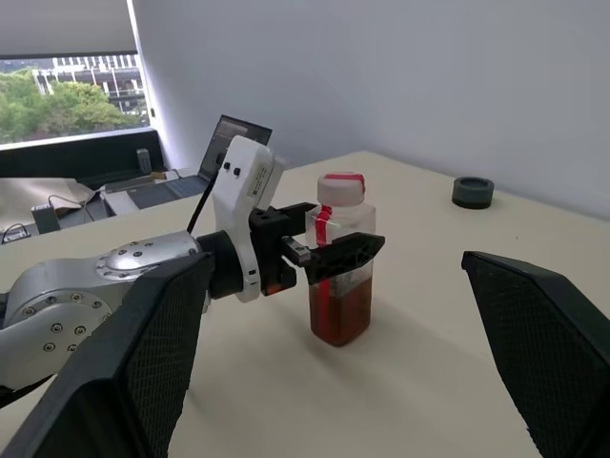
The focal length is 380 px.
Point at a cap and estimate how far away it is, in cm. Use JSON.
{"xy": [339, 188], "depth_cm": 28.6}
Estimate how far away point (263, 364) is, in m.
0.34
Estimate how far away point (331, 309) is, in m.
0.33
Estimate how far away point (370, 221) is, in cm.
30.2
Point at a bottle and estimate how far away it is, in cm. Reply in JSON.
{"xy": [339, 300], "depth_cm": 32.4}
